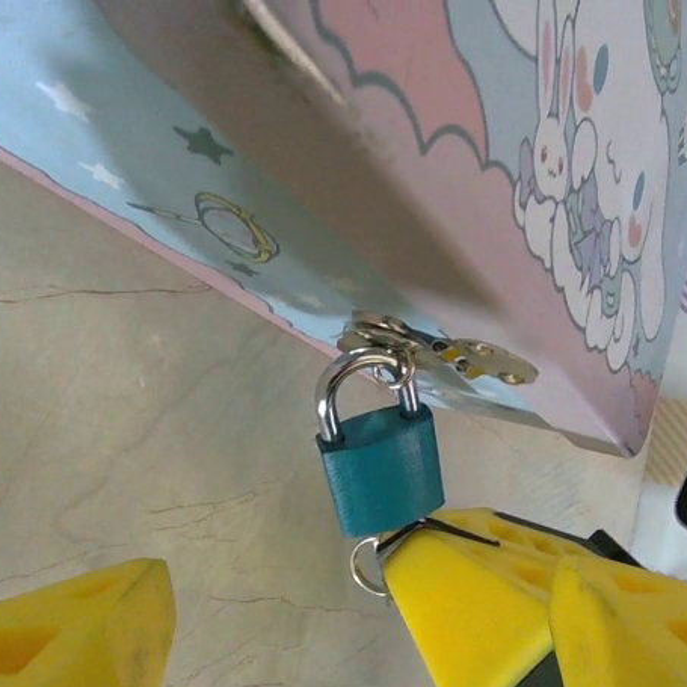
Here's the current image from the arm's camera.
Current distance from fingertips to the padlock seen at column 382, row 462?
3.2 cm

